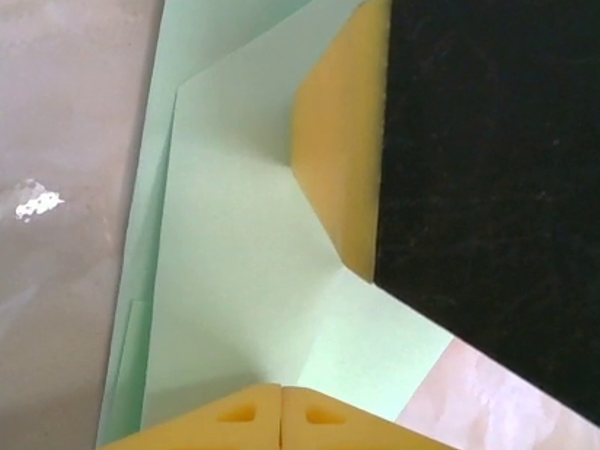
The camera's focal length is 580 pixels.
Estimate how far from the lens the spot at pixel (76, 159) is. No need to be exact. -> 9 cm
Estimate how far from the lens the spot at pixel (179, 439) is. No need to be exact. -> 7 cm
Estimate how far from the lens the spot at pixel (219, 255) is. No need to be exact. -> 10 cm
